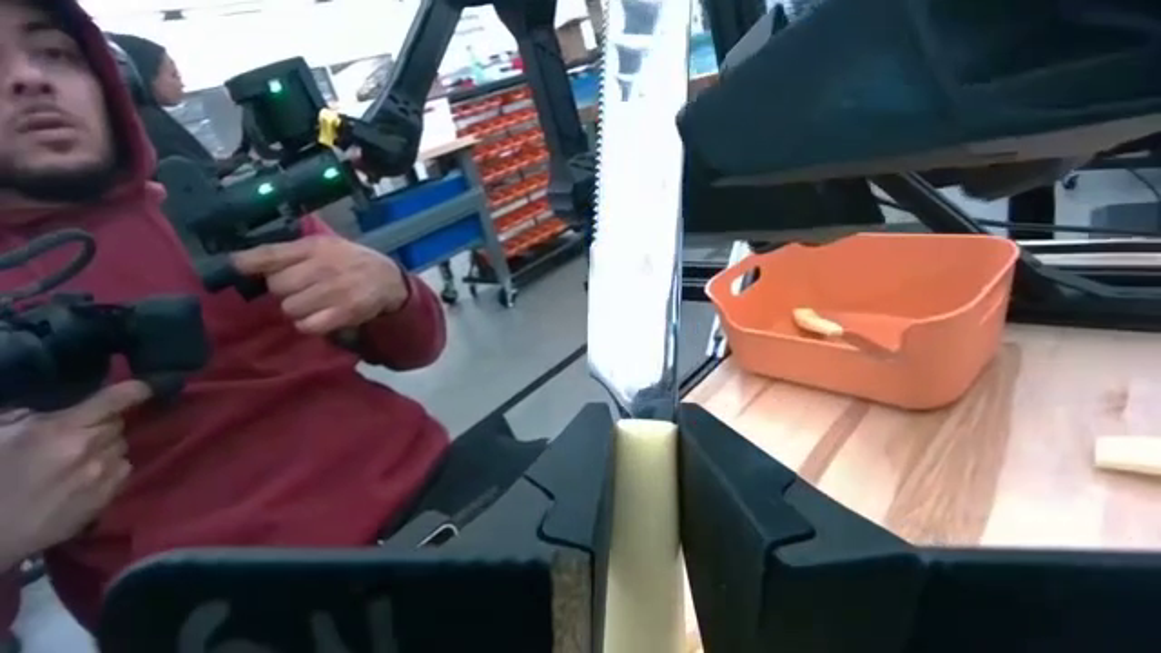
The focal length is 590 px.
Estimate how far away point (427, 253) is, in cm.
307.3
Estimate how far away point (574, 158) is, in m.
0.734
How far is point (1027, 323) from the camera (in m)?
0.463
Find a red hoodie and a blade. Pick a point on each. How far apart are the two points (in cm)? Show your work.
Red hoodie: at (292, 452), depth ≈ 57.5 cm
Blade: at (635, 262), depth ≈ 10.8 cm
Difference in the image plane ≈ 33.0 cm
Depth difference = 57.5 - 10.8 = 46.7 cm
Total distance = √(difference in the image plane² + depth difference²) = √(33.0² + 46.7²) = 57.2 cm
